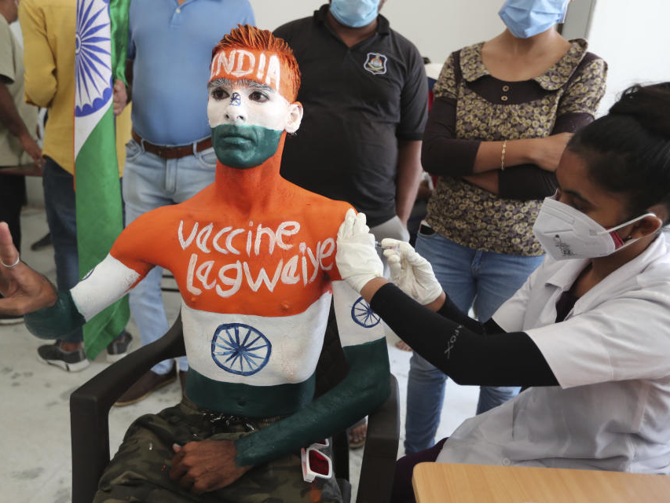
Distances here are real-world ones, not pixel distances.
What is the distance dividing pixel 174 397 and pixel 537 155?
5.37 feet

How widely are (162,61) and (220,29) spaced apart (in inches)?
8.4

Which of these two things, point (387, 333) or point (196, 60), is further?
point (387, 333)

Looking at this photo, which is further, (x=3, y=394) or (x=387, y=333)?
(x=387, y=333)

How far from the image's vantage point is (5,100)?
249 centimetres

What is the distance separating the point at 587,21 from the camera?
8.41 ft

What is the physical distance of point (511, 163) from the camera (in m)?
1.38

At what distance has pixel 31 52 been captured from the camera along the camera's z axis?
199 cm

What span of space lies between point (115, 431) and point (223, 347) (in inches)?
44.8

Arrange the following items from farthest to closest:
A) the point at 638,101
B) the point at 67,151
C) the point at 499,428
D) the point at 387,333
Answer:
the point at 387,333 → the point at 67,151 → the point at 499,428 → the point at 638,101

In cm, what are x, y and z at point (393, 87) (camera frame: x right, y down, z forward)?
(19, -53, 175)

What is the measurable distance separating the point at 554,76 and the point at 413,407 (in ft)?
3.34

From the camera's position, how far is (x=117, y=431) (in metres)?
1.97

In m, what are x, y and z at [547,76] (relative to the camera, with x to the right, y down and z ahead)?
(0.54, -0.45, 1.39)

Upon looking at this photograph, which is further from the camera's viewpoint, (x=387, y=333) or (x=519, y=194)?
(x=387, y=333)

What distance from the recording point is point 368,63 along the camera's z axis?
5.62ft

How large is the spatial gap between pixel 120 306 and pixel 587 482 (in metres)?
1.39

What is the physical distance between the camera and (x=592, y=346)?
0.86 meters

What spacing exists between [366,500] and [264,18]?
11.2ft

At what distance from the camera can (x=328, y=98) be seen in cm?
172

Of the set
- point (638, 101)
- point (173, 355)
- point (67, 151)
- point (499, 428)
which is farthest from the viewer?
point (67, 151)

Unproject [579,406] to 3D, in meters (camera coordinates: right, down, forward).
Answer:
(0.44, 0.28, 0.99)

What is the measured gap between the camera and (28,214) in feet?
15.1
